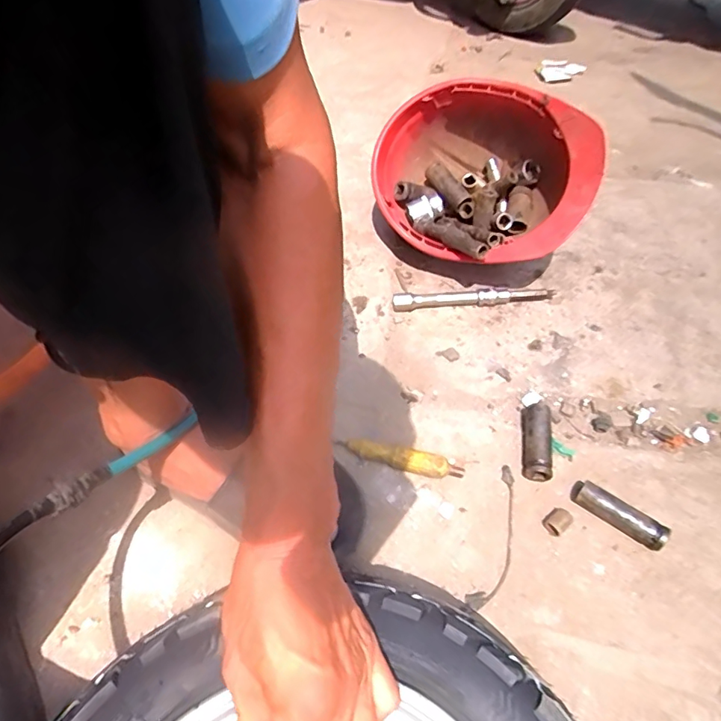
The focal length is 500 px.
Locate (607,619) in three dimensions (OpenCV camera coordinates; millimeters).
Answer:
(206, 215, 408)

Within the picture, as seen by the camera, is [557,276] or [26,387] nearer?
[26,387]

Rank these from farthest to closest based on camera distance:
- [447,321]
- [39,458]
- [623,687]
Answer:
[447,321], [39,458], [623,687]

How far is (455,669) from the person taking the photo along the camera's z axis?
32.1 centimetres

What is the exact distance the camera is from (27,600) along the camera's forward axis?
42.5 cm

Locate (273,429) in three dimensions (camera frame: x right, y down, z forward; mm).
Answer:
(-51, 40, 291)

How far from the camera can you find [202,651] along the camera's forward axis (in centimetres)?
32.1

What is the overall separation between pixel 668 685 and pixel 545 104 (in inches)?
23.64

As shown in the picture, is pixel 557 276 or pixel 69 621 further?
pixel 557 276

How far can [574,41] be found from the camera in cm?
120.8

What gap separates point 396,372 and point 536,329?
0.613 feet

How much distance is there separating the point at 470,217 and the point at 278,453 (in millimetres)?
512

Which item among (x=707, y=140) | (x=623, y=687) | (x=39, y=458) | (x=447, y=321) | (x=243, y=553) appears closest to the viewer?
(x=243, y=553)

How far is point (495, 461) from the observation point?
50.5 centimetres

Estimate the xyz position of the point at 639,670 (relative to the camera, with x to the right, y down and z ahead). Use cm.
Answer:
(21.9, 24.3, 38.5)

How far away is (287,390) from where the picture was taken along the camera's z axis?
0.297 meters

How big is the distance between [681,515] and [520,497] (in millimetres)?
149

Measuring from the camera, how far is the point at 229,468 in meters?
0.429

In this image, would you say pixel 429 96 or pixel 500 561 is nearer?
pixel 500 561

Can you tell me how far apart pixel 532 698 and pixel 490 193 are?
0.570 m

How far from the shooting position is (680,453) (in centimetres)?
50.4

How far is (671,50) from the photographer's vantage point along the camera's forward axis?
112.8 cm

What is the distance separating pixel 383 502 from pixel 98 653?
0.264 m
